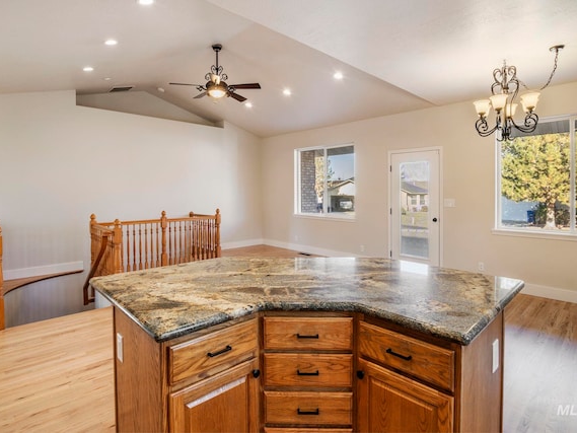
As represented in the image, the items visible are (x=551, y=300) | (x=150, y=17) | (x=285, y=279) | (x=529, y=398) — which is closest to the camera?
(x=285, y=279)

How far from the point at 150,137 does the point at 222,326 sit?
6.58 metres

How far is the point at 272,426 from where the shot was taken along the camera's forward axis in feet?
5.10

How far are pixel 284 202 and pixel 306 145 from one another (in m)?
1.53

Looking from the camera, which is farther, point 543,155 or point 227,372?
point 543,155

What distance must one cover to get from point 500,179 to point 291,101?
3.74m

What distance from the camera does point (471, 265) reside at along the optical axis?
5.30 meters

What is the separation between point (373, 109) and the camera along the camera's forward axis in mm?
6094

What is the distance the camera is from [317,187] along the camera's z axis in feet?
26.0

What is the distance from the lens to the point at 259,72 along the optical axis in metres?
5.60

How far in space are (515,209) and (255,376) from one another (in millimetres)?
4869

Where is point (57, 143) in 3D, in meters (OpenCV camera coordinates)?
(-4.05, -1.28, 5.94)

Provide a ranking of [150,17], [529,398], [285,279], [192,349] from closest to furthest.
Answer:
[192,349] → [285,279] → [529,398] → [150,17]

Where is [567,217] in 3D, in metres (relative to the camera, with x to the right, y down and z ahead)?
(3.64, 0.01, 4.48)

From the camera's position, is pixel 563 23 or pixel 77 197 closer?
pixel 563 23

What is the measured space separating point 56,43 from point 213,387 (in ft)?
14.2

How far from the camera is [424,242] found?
5.86 m

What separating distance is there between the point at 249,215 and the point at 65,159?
424 centimetres

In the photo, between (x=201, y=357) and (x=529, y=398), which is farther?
(x=529, y=398)

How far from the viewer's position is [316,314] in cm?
154

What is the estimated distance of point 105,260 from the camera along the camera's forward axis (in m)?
4.90

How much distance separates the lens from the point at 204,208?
8.00 meters

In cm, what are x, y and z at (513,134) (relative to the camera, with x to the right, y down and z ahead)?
(322, -118, 490)
